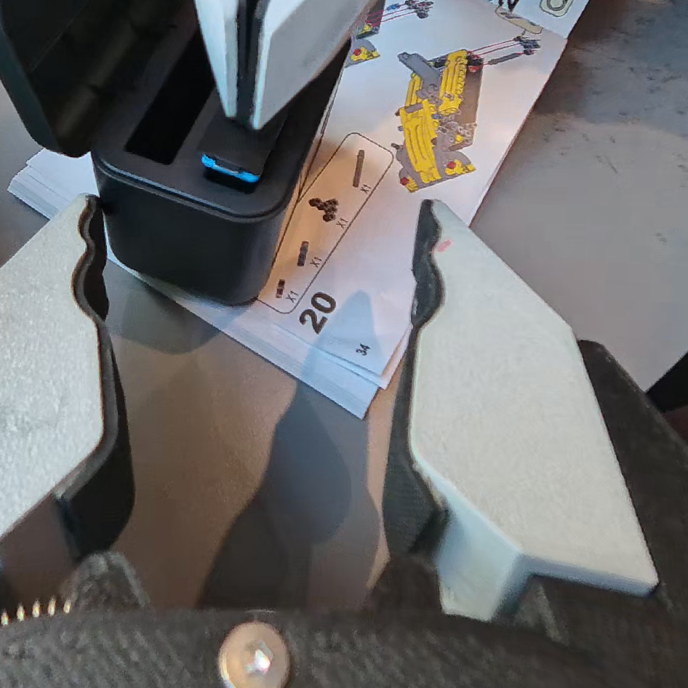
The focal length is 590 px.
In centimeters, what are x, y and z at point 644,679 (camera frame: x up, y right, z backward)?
(-2.8, 2.5, -6.2)

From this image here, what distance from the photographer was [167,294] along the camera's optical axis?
0.165 metres

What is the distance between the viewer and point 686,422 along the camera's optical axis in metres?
0.299

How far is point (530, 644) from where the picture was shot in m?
0.059

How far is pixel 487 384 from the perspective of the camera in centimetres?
8.7

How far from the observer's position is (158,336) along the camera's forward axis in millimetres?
161

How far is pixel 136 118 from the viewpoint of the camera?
0.124 meters

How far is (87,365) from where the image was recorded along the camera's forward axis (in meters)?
0.081

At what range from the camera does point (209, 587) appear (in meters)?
0.144

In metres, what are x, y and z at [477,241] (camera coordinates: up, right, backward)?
(0.021, 0.024, -0.115)

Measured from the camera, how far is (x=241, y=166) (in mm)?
119
